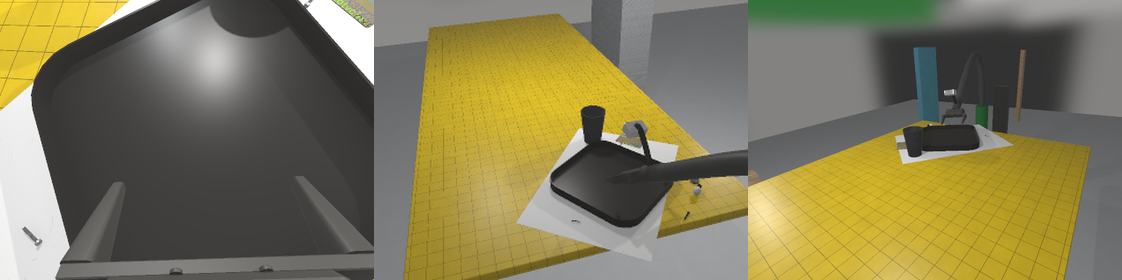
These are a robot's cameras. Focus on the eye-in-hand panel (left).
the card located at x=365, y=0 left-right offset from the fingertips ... 6.6 inches right.
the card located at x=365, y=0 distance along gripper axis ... 6.5 inches.
